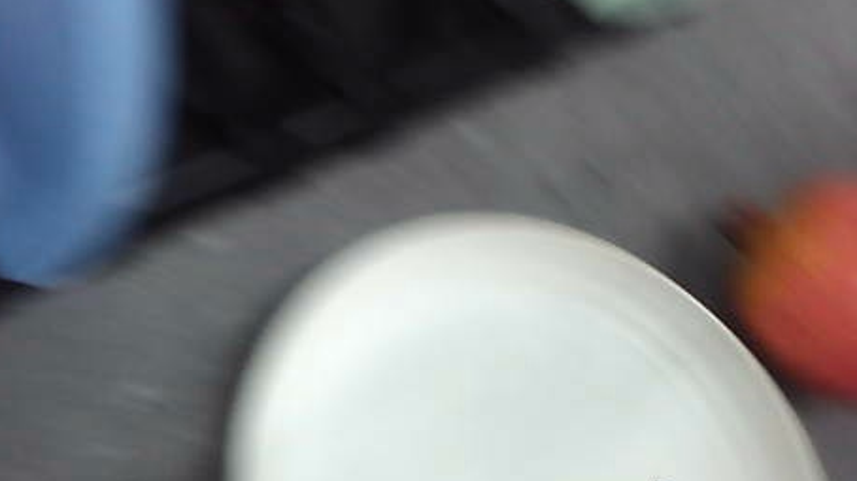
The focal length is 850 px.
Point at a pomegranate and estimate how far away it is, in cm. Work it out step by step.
Pixel: (850, 285)
Opposite edges: (850, 178), (850, 398)
Apparent size = 398 - 178 = 220 px
Actual size ≈ 8.2 cm
Depth = focal length × actual size / apparent size = 850 × 8.2 / 220 = 31.7 cm
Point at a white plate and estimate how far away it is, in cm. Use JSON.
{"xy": [472, 395], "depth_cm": 32.1}
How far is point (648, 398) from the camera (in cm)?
33.2
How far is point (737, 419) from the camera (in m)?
0.333
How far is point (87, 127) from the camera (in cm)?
21.1
